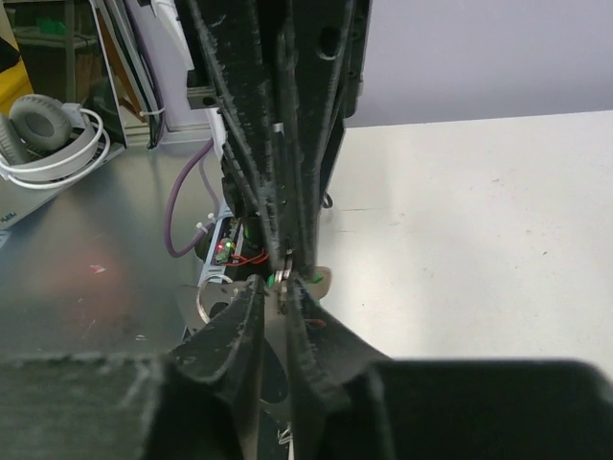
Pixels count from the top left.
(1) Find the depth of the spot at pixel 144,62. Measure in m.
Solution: about 0.681 metres
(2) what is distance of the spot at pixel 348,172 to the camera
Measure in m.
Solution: about 0.624 metres
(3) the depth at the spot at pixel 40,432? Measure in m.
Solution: about 0.028 metres
